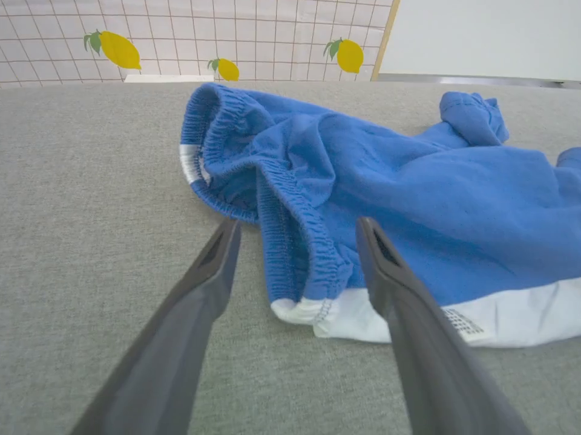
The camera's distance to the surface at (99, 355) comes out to 0.129 m.
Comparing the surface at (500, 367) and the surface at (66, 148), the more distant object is the surface at (66, 148).
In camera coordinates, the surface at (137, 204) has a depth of 0.184 m.
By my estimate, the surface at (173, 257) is 0.162 m from the camera.
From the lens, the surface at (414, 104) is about 0.312 m away.
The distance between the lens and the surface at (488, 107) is 0.230 m.
